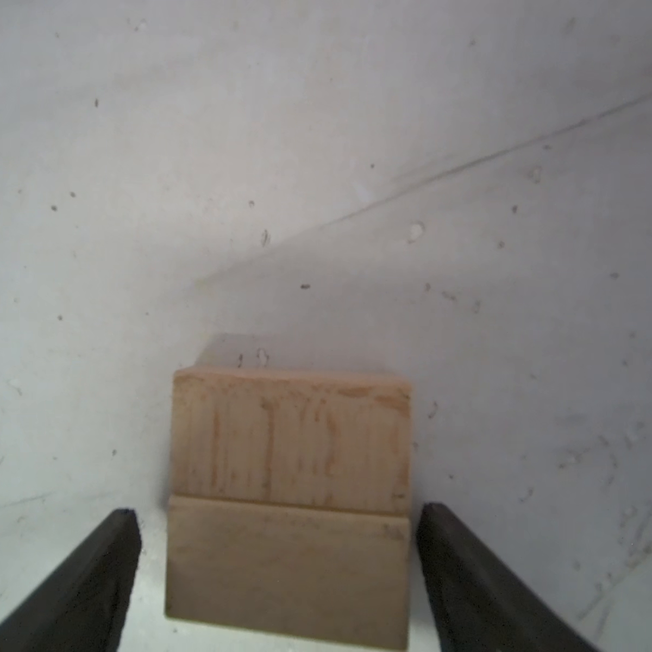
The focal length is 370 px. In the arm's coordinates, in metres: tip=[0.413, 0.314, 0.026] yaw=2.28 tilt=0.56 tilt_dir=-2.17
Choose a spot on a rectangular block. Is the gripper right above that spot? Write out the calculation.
Rectangular block: pixel (297, 571)
Going straight down, the gripper lands at: (277, 529)
Offset right in the image ~ 0.006 m
Offset up in the image ~ -0.007 m
Image right, in the arm's axes = (cos(yaw), sin(yaw)) = (cos(2.28), sin(2.28)) = (-0.651, 0.759)
Image up, in the arm's axes = (-sin(yaw), cos(yaw)) = (-0.759, -0.651)
Move = offset right * image right + offset up * image up = 0.006 * (-0.651, 0.759) + (-0.007) * (-0.759, -0.651) = (0.001, 0.009) m
New position = tip + move = (0.413, 0.314) + (0.001, 0.009) = (0.414, 0.323) m
Distance to move = sqrt(0.001**2 + 0.009**2) = 0.009 m
Lined up (within 0.02 m)? 0.009 < 0.02, so yes
